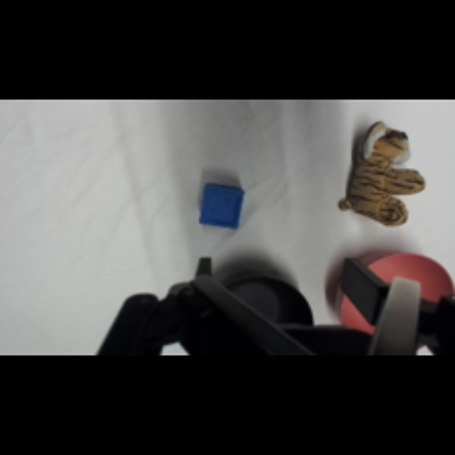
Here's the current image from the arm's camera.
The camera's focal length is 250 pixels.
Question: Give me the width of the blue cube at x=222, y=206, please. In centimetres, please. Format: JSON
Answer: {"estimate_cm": 5.5}

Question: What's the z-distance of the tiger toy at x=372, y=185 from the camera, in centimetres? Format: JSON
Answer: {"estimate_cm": 33.9}

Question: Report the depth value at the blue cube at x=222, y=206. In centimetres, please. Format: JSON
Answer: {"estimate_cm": 34.8}

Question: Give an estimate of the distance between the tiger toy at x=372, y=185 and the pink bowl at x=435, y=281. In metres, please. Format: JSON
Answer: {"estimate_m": 0.196}

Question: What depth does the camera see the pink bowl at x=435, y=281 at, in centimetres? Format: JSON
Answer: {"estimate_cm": 38.6}

